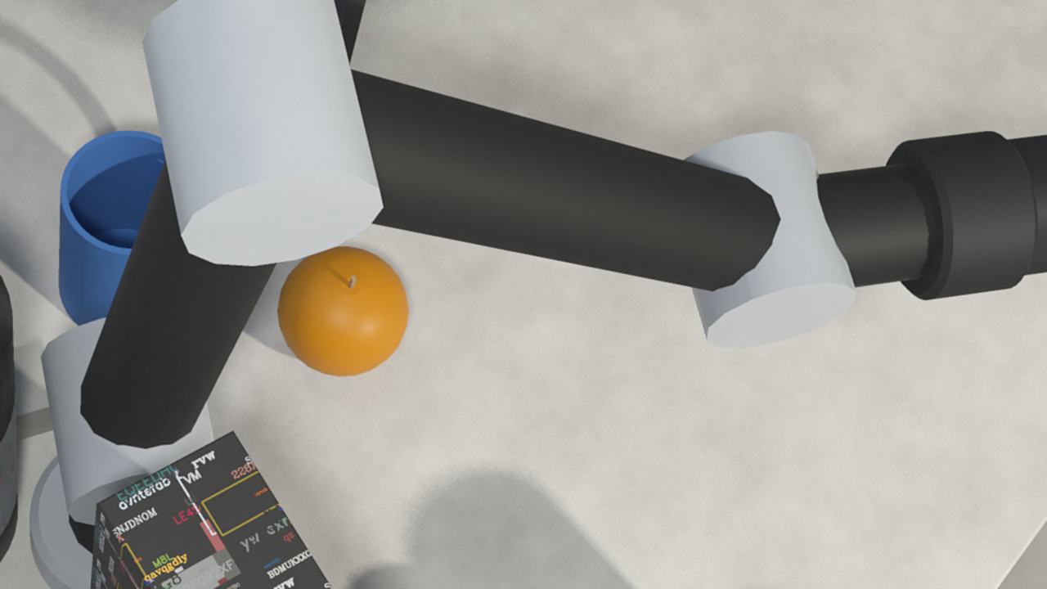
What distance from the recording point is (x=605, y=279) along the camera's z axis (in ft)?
3.841

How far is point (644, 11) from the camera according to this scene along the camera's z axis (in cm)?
124.6

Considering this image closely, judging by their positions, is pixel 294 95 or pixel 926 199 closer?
pixel 294 95

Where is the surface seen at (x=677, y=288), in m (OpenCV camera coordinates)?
(0.083, -0.003, 1.177)

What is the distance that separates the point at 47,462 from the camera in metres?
1.068

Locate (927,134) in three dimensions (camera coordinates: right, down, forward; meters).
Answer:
(0.231, -0.092, 1.250)

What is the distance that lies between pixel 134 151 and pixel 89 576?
0.203 m

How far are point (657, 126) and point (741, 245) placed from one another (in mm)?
355

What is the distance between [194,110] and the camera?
26.58 inches

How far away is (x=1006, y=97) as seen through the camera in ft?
4.173

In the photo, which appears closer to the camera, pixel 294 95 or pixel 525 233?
pixel 294 95

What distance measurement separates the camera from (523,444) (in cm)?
112.2

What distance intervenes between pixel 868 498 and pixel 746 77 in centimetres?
25.5

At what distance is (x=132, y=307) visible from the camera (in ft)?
2.602

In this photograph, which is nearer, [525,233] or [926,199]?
[525,233]

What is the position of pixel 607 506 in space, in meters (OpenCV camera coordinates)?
(0.043, 0.109, 1.117)

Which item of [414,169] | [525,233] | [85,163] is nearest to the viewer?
[414,169]

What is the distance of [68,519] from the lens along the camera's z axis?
1023 millimetres

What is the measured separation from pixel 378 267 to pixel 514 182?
1.093 ft

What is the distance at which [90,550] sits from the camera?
1.016 meters

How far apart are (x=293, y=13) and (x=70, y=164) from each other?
1.188ft

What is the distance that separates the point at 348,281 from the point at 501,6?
9.13 inches

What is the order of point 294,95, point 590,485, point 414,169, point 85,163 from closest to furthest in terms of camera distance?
point 294,95, point 414,169, point 85,163, point 590,485
